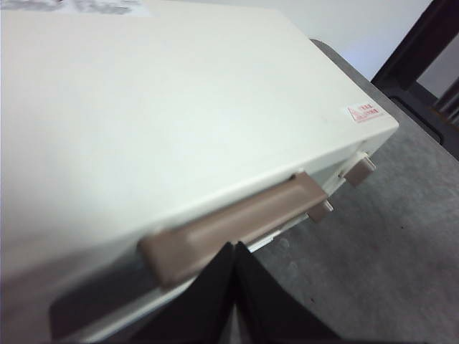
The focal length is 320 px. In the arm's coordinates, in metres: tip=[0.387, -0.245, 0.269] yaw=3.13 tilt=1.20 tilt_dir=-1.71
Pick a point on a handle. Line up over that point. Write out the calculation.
Handle: at (230, 233)
Spot straight below the gripper: (213, 292)
Offset right in the picture: about 0.011 m
Offset up in the picture: about 0.041 m
Picture right, in the arm's axes = (cos(yaw), sin(yaw)) = (cos(3.13), sin(3.13)) = (-1.000, 0.012)
Picture up, in the arm's axes = (-sin(yaw), cos(yaw)) = (-0.012, -1.000)
Move = offset right * picture right + offset up * picture up = 0.011 * (-1.000, 0.012) + 0.041 * (-0.012, -1.000) = (-0.011, -0.041) m
New position = tip + move = (0.387, -0.245) + (-0.011, -0.041) = (0.376, -0.286) m
Distance to move = sqrt((-0.011)^2 + (-0.041)^2) = 0.042 m
Lined up to begin with (within 0.02 m)? 0.042 >= 0.02, so no
